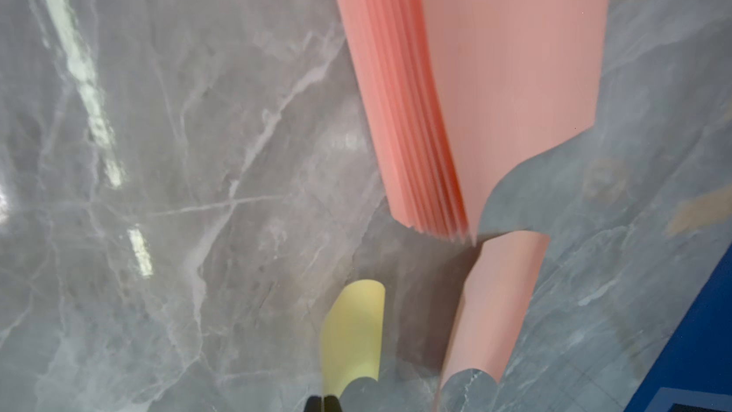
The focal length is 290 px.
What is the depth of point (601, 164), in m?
0.123
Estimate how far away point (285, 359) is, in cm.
12.3
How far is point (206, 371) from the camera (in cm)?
11.5
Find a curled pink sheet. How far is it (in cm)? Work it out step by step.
Position in the image: (499, 305)
Edges: (472, 369), (516, 231)
Size in the image = sqrt((516 - 472)**2 + (369 - 231)**2) = 145 px
True size ~ 7.3 cm
Depth = focal length * true size / size in the image = 290 * 7.3 / 145 = 14.6 cm
